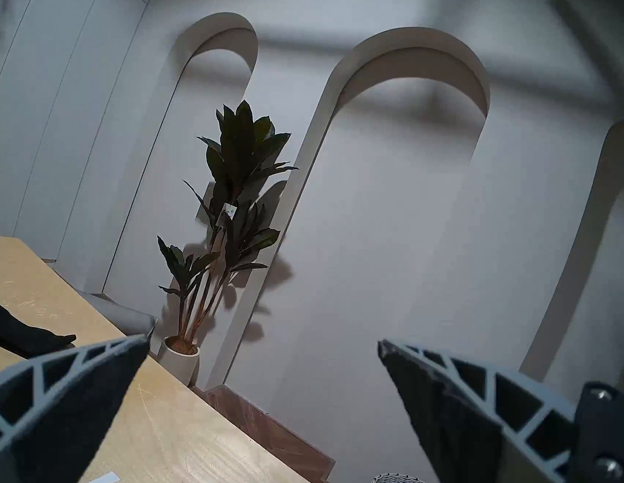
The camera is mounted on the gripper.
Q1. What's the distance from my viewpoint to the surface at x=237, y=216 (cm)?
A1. 181 cm

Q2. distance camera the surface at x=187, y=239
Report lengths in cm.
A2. 229 cm

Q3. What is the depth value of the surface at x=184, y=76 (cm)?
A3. 248 cm

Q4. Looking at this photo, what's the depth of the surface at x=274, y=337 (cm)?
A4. 201 cm

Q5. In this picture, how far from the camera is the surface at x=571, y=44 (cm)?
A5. 144 cm

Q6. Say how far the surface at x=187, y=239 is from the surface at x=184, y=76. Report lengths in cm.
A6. 124 cm

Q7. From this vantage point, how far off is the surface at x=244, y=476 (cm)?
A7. 44 cm

